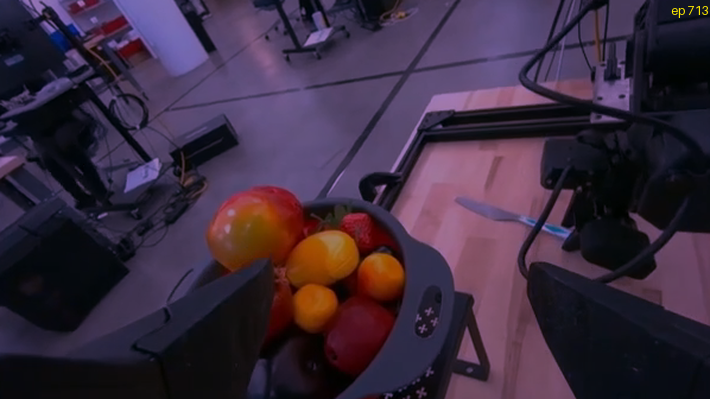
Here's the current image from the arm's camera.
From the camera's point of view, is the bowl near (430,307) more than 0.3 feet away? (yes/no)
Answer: yes
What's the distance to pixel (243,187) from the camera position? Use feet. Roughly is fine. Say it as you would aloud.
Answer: nine feet
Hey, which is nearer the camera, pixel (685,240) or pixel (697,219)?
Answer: pixel (697,219)
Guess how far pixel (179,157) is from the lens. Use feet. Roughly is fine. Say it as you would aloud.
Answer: ten feet
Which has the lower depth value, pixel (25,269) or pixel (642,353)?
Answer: pixel (642,353)
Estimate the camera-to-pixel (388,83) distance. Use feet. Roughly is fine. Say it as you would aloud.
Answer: ten feet
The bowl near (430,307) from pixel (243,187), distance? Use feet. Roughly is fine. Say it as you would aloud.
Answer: nine feet
